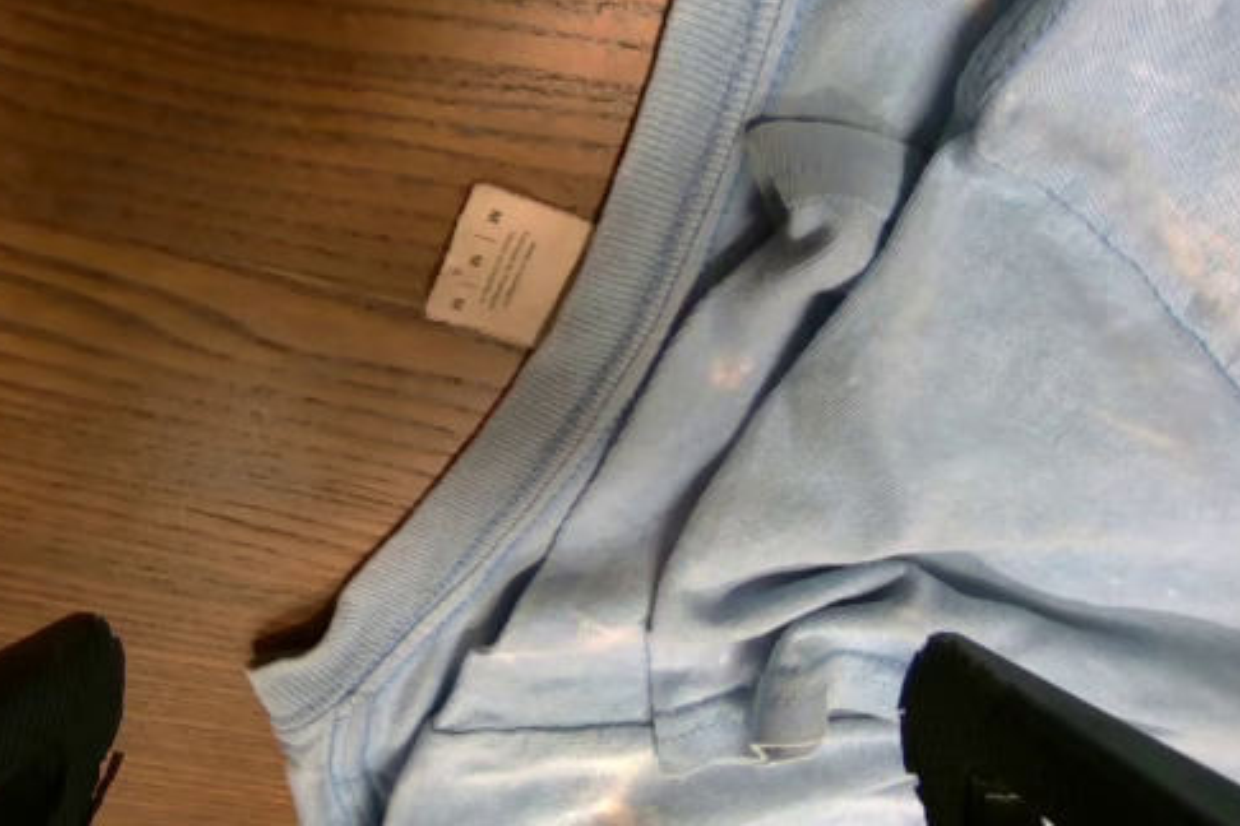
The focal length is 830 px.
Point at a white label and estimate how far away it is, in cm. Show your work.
Pixel: (519, 238)
Edges: (484, 333), (534, 202)
Apparent size = sqrt((534 - 484)**2 + (333 - 202)**2) = 140 px
Physical size ~ 2.6 cm
Distance from the camera = focal length * physical size / apparent size = 830 * 2.6 / 140 = 15.4 cm
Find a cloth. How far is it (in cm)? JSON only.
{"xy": [919, 396], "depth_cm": 16.5}
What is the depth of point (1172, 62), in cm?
13.7
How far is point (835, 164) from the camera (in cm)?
14.3
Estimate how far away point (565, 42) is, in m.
0.134
